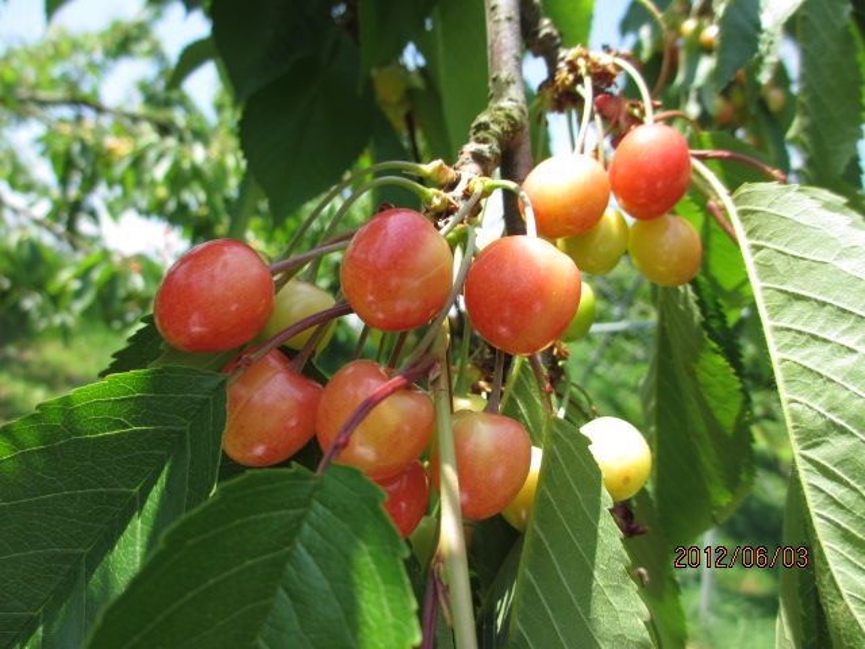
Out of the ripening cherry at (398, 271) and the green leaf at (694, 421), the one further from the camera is the green leaf.
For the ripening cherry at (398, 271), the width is 2.0 centimeters.
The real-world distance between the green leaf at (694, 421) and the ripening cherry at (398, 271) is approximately 15.0 centimeters.
